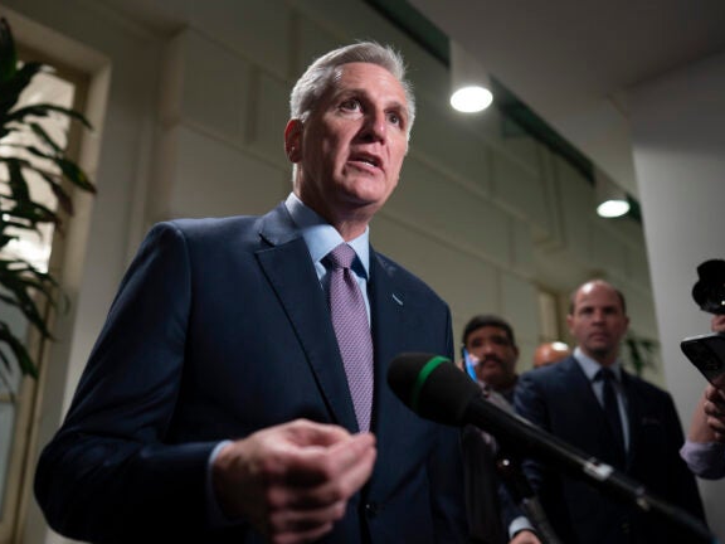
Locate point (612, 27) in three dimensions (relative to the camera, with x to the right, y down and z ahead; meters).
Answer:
(0.93, -0.91, 2.15)

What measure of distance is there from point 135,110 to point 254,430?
2386 millimetres

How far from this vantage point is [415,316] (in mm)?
957

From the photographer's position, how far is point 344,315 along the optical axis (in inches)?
33.7

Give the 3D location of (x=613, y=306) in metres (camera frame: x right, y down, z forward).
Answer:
(1.07, 0.15, 2.44)

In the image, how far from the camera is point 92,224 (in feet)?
8.11

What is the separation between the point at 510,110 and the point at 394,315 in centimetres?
457

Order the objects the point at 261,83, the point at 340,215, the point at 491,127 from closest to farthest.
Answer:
1. the point at 340,215
2. the point at 261,83
3. the point at 491,127

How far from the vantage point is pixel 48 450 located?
66 centimetres

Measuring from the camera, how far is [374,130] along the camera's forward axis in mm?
961

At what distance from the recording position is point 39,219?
5.93 feet

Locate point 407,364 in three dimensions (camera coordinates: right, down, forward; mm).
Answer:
(47, 97, 611)

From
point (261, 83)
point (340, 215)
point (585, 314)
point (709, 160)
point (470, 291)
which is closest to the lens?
point (340, 215)

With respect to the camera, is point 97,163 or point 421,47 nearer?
point 97,163

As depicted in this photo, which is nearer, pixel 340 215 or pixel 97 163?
pixel 340 215

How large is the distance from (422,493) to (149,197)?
213 cm

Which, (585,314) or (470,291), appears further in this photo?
(470,291)

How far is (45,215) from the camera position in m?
1.88

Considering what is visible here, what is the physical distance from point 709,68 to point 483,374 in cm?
151

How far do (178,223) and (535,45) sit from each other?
1946 mm

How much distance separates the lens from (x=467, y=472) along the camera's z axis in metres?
1.58

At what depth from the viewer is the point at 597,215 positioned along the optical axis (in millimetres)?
6426

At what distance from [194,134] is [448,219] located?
1.95 meters
